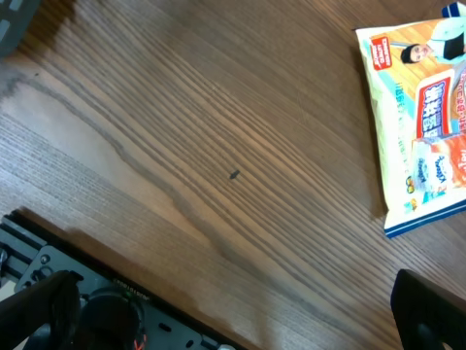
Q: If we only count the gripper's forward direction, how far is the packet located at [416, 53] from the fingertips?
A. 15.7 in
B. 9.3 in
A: B
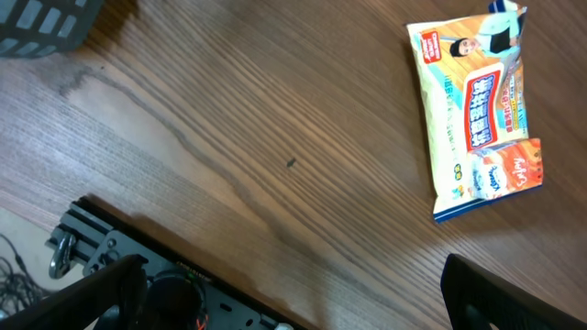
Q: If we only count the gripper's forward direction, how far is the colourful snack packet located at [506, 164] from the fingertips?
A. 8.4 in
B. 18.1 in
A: A
